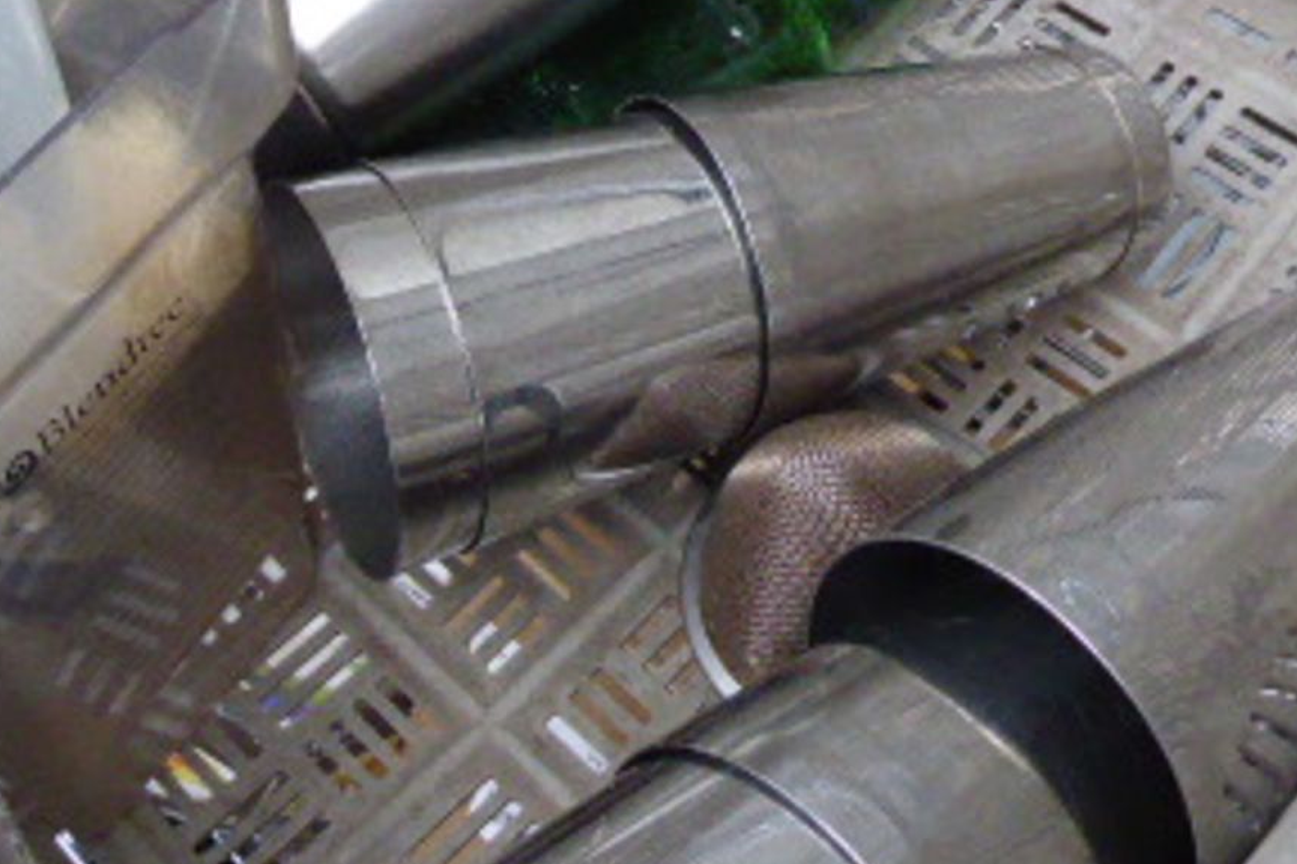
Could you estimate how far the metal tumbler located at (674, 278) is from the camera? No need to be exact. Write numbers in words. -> twenty-eight inches
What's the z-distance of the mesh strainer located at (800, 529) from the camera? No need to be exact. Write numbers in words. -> twenty-nine inches
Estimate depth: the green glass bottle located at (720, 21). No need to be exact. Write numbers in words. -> thirty-four inches
